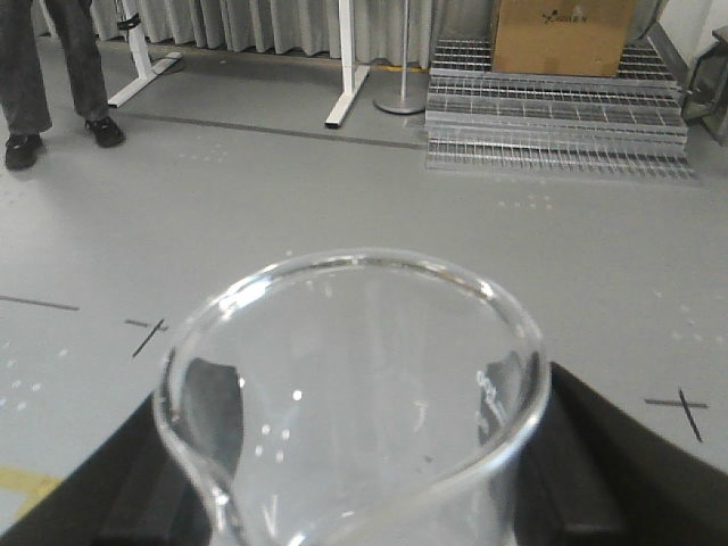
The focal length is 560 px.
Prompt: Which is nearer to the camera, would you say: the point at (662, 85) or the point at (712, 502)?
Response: the point at (712, 502)

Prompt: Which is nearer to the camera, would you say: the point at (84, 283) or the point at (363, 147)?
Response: the point at (84, 283)

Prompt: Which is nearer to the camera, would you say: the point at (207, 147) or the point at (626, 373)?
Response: the point at (626, 373)

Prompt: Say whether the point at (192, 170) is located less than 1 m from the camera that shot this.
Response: no

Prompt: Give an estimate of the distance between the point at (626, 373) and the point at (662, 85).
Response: roughly 1.45 m

